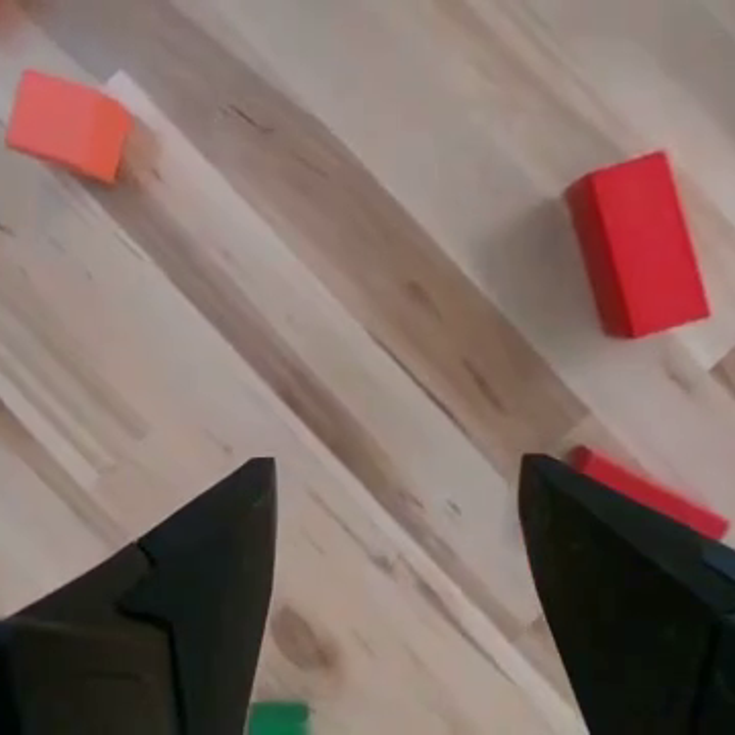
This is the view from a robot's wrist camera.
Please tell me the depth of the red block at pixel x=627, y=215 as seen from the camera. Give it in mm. The red block at pixel x=627, y=215 sits about 229mm away.
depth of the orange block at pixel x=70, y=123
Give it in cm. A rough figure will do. 24cm, roughly.
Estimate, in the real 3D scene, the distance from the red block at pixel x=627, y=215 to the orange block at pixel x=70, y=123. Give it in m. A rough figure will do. Looks like 0.20m.
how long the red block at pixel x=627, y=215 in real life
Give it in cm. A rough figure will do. About 6cm, I think.
